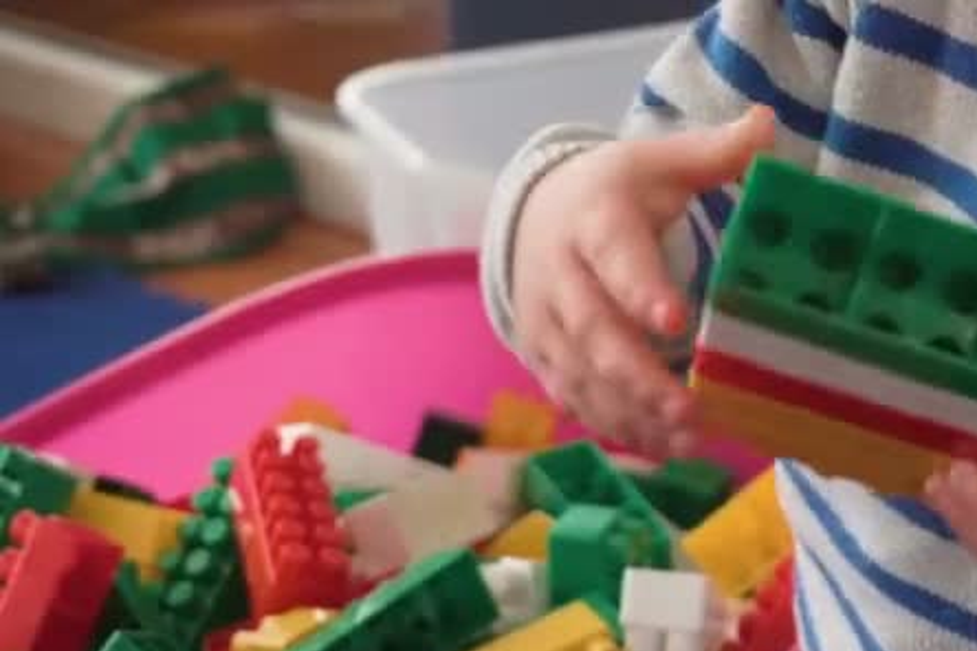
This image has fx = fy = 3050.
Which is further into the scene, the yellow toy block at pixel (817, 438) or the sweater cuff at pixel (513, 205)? The sweater cuff sits farther back.
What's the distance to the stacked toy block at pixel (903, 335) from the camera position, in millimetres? It's 570mm away.
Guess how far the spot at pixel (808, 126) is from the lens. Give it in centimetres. Around 77.1cm.
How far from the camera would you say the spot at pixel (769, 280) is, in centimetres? The depth is 56.9cm.
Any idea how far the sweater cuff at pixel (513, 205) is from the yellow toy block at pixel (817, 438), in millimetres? ~158mm
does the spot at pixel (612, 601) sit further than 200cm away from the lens Nope.
